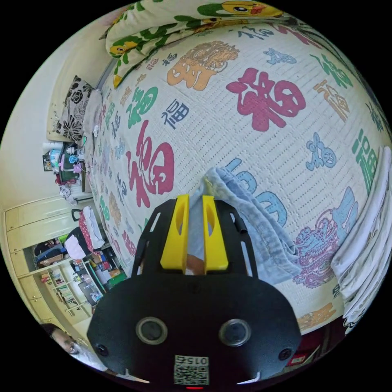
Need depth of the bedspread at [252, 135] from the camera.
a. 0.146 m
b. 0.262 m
a. 0.146 m
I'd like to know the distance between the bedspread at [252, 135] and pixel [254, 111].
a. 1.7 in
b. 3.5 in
a. 1.7 in
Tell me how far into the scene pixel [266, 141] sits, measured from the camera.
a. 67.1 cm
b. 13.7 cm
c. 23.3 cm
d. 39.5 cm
b. 13.7 cm
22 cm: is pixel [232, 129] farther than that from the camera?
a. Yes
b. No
b. No
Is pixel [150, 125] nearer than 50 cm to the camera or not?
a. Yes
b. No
a. Yes
